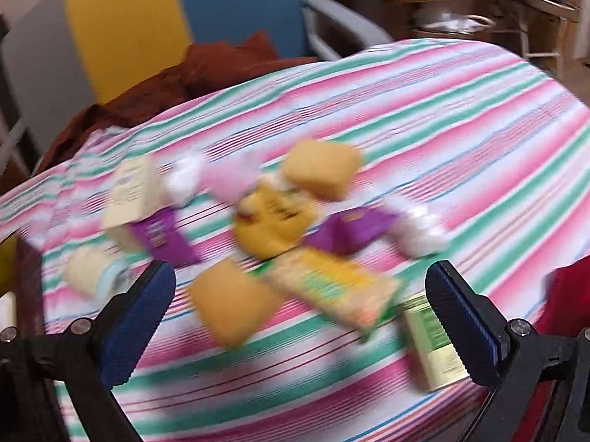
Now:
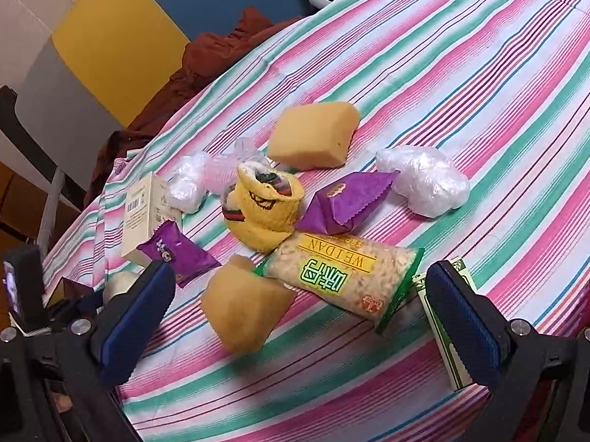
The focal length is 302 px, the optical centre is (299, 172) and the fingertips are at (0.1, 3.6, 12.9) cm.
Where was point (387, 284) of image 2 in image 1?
[376, 303]
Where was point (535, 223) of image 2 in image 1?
[495, 276]
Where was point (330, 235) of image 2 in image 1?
[331, 254]
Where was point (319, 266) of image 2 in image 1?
[318, 278]
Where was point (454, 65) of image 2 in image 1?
[449, 141]
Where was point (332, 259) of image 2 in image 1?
[331, 274]
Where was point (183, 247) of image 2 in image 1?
[176, 237]
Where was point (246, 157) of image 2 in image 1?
[248, 169]
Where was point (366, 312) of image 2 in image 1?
[356, 323]
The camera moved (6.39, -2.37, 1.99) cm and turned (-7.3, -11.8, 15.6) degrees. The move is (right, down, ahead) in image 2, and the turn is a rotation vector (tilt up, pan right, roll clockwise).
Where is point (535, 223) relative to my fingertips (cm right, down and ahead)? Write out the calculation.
In image 1: (495, 276)
Lens distortion: too large to triangulate
Depth: about 15.1 cm
Right of the camera: about 15.5 cm
Down from the camera: about 3.3 cm
Offset = (right, down, depth) - fingertips = (15.5, 3.3, 15.1) - (0.1, 3.6, 12.9) = (15.4, -0.3, 2.2) cm
Between the fingers? no
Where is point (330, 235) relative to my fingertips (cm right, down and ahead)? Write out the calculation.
In image 1: (331, 254)
Lens distortion: small
Without the rotation = (331, 254) rotated by (7.3, 11.8, -15.6) degrees = (411, 197)
Parallax in x = 411 - 330 = 81 px
Pixels from centre = 411 - 299 = 112 px
Depth = (focal length * move right - pixels from centre * move ahead) / parallax = (302 * 6.39 - 112 * 1.99) / 81 = (1929.78 - 222.88) / 81 = 1706.9 / 81 = 21.1 cm
Right of the camera = (x - centre x) * depth / focal length = (330 - 299) * 21.1 / 302 = 2.2 cm
Down from the camera = (y - centre y) * depth / focal length = (235 - 172) * 21.1 / 302 = 4.4 cm
Offset = (right, down, depth) - fingertips = (2.2, 4.4, 21.1) - (0.1, 3.6, 12.9) = (2.1, 0.8, 8.2) cm
Between the fingers? no
